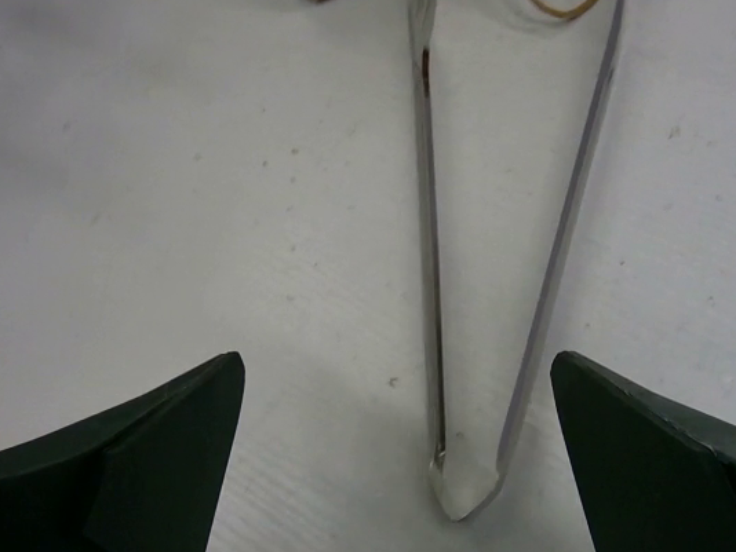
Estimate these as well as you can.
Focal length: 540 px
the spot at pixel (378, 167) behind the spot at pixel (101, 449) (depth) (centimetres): 16
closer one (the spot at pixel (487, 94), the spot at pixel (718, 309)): spot at pixel (718, 309)
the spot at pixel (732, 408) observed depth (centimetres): 18
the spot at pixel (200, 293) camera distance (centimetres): 24
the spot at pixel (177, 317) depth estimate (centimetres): 24
